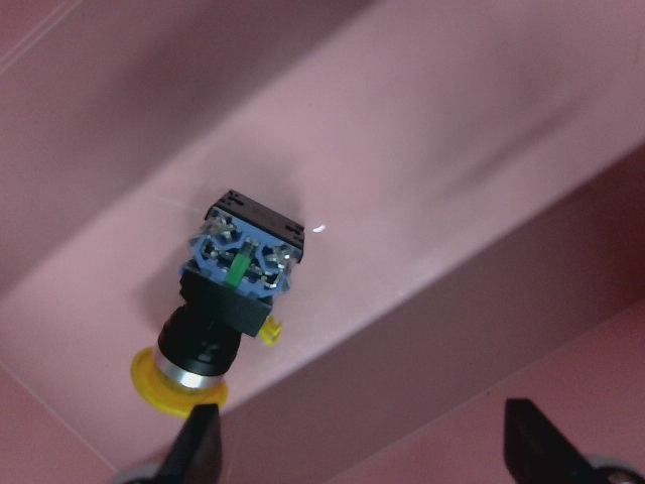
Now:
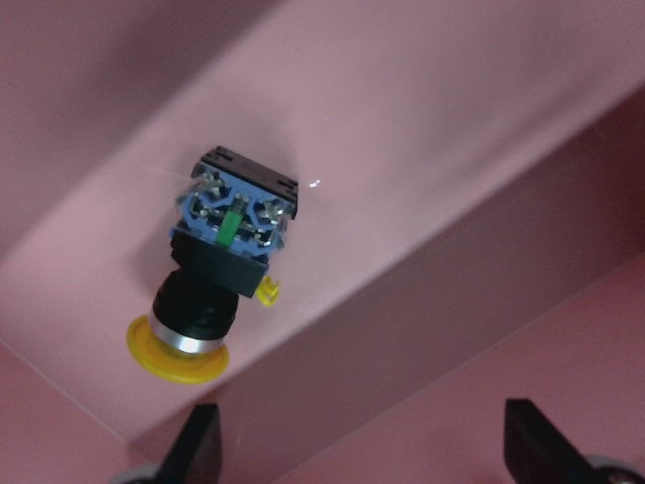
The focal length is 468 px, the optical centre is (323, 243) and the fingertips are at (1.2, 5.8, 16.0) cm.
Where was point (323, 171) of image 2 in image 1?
[329, 217]
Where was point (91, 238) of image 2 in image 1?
[102, 268]
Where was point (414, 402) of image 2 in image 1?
[405, 444]
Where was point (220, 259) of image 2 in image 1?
[227, 299]
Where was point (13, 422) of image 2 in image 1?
[7, 444]
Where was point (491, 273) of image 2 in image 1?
[488, 318]
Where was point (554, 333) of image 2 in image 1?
[550, 378]
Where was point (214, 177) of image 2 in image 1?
[226, 222]
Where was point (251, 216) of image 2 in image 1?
[259, 259]
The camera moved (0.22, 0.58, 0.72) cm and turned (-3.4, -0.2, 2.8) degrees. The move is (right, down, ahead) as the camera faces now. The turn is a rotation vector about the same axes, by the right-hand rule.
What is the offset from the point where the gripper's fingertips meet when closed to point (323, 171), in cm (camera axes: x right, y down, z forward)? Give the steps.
Match in image 1: (329, 217)
Lens distortion: small
Without the rotation = (329, 217) rotated by (3.4, 0.2, -2.8) degrees = (329, 189)
Shift in y = 189 − 171 = 18 px
Pixels from centre = 189 − 243 = -54 px
Depth = (focal length × move down − pixels from centre × move ahead) ÷ shift = (468 × 0.58 − (-54) × 0.72) ÷ 18 = (271.44 − (-38.88)) ÷ 18 = 310.32 ÷ 18 = 17.2 cm
Right of the camera = (x − centre x) × depth ÷ focal length = (323 − 323) × 17.2 ÷ 468 = 0.0 cm
Down from the camera = (y − centre y) × depth ÷ focal length = (171 − 243) × 17.2 ÷ 468 = -2.6 cm
Offset = (right, down, depth) − fingertips = (0.0, -2.6, 17.2) − (1.2, 5.8, 16.0) = (-1.2, -8.4, 1.2) cm
Between the fingers? no
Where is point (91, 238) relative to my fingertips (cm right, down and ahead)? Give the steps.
Match in image 1: (102, 268)
Lens distortion: small
Without the rotation = (102, 268) rotated by (3.4, 0.2, -2.8) degrees = (105, 251)
Shift in x = 105 − 91 = 14 px
Pixels from centre = 105 − 323 = -218 px
Depth = (focal length × move right − pixels from centre × move ahead) ÷ shift = (468 × 0.22 − (-218) × 0.72) ÷ 14 = (102.96 − (-156.96)) ÷ 14 = 259.92 ÷ 14 = 18.6 cm
Right of the camera = (x − centre x) × depth ÷ focal length = (91 − 323) × 18.6 ÷ 468 = -9.2 cm
Down from the camera = (y − centre y) × depth ÷ focal length = (238 − 243) × 18.6 ÷ 468 = -0.2 cm
Offset = (right, down, depth) − fingertips = (-9.2, -0.2, 18.6) − (1.2, 5.8, 16.0) = (-10.4, -6.0, 2.6) cm
Between the fingers? no
